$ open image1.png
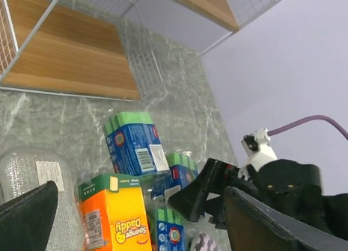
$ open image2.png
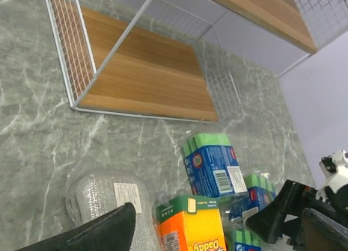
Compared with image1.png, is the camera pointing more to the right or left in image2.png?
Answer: left
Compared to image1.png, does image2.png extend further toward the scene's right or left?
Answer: left
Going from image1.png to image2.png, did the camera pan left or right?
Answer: left
